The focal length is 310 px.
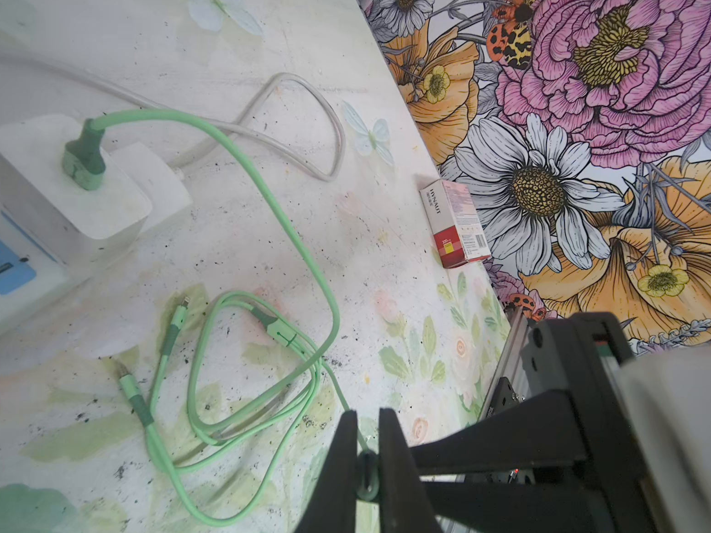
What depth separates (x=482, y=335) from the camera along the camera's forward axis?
1.707ft

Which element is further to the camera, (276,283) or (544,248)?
(544,248)

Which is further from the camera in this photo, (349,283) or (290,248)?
(349,283)

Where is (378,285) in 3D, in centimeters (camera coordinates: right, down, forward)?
(3.0, 2.1, 38.1)

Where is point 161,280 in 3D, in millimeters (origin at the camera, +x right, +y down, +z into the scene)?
(-137, 9, 226)

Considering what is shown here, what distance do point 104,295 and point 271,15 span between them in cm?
37.4

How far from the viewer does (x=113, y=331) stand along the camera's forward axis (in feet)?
0.661

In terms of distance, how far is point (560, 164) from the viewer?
1.778 feet

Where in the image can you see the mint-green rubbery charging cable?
(85,157)

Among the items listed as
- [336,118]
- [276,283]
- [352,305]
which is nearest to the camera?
[276,283]

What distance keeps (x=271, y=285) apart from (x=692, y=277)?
656 millimetres

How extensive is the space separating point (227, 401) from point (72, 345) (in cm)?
9.7

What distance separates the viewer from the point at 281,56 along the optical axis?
0.383m

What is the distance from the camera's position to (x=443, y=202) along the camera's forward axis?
488mm

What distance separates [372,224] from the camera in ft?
1.339

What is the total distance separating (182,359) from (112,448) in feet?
0.180

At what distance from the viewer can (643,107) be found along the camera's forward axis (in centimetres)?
44.9

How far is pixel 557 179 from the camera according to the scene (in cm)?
55.2
